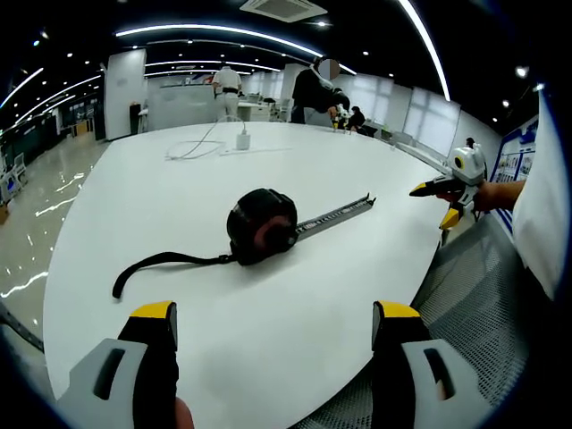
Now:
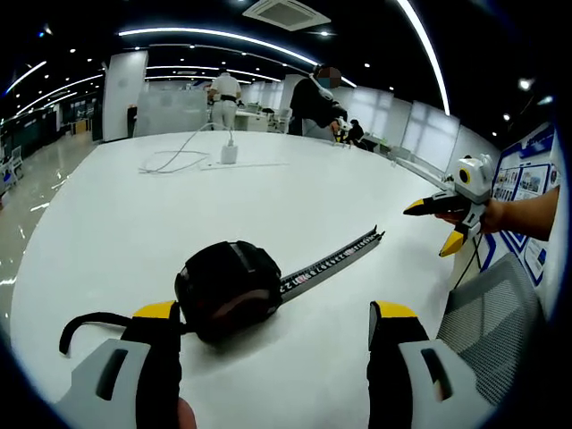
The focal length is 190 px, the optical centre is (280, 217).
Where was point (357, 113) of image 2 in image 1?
[358, 99]
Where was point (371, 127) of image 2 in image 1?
[372, 113]
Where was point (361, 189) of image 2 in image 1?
[359, 168]
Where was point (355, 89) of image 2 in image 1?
[355, 77]
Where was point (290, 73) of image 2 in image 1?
[290, 63]
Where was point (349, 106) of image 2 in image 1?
[350, 93]
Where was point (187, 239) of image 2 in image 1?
[220, 204]
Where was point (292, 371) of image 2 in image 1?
[308, 286]
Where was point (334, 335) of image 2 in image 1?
[337, 264]
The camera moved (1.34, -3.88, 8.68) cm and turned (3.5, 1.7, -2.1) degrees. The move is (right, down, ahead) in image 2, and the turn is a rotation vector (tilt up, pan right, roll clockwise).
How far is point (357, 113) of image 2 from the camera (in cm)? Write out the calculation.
Match in image 1: (358, 99)
Lens distortion: too large to triangulate
Estimated depth ≈ 518.3 cm
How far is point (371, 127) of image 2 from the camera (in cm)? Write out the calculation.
Match in image 1: (372, 113)
Lens distortion: too large to triangulate
Estimated depth ≈ 495.4 cm
